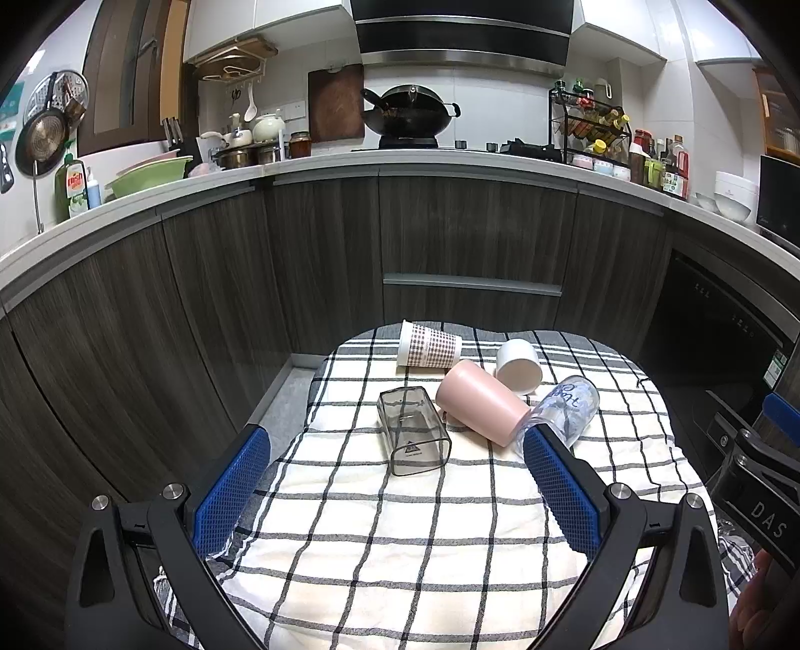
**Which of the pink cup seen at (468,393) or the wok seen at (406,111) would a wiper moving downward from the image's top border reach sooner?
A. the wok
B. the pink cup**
A

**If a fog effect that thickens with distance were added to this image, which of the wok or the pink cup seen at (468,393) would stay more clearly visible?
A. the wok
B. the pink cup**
B

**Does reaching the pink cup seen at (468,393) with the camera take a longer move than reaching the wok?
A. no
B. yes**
A

